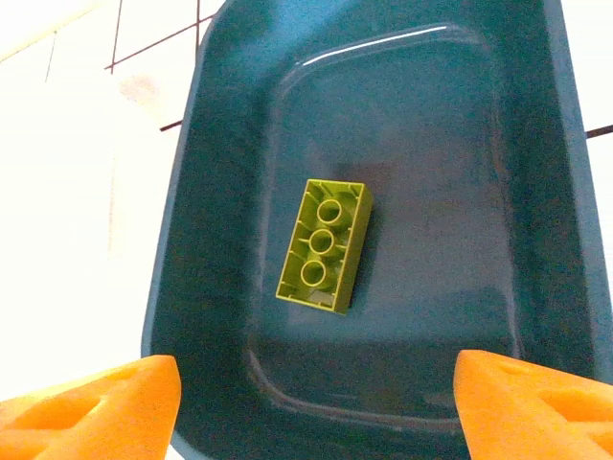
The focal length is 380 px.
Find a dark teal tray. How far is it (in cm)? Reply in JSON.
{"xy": [221, 192], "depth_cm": 20.6}
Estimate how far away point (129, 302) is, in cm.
25.4
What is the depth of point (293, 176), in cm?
23.0
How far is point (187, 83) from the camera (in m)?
0.30
